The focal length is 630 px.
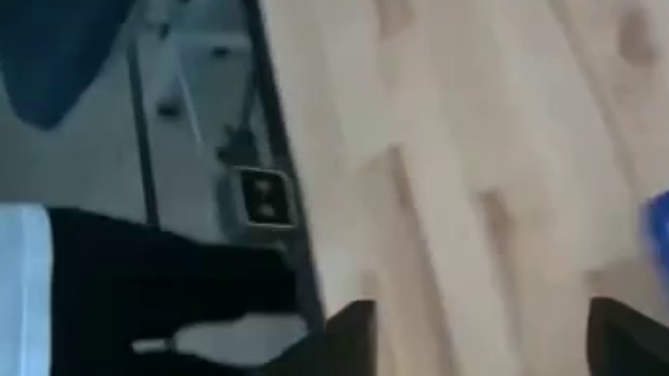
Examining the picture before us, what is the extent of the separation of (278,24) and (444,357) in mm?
294

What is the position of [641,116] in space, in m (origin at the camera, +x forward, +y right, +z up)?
(0.292, 0.152, 0.036)

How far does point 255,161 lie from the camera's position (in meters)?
0.467

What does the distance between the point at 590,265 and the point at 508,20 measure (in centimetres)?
15.0

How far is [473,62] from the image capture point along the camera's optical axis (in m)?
0.371

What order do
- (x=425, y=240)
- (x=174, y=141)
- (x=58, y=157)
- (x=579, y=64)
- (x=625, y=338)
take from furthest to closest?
(x=58, y=157), (x=174, y=141), (x=425, y=240), (x=579, y=64), (x=625, y=338)

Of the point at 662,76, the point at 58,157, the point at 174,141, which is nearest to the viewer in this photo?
the point at 662,76

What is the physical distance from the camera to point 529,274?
1.069 feet

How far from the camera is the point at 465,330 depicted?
35.0 centimetres

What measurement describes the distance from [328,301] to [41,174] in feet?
8.848

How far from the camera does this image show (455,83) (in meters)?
0.377

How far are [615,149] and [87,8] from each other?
4.901 feet

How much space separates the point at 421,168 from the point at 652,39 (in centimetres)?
15.3

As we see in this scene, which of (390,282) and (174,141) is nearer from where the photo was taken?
(390,282)

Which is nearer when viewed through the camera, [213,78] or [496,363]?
[496,363]

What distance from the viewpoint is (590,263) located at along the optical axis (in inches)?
11.87

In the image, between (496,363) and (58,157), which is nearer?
(496,363)

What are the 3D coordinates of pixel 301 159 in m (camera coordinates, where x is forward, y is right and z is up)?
(0.471, -0.022, 0.021)

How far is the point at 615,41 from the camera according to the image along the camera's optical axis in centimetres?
30.7

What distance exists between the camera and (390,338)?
1.278 feet

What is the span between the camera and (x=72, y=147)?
8.753ft

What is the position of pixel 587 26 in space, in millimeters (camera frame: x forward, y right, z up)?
(320, 134, 86)
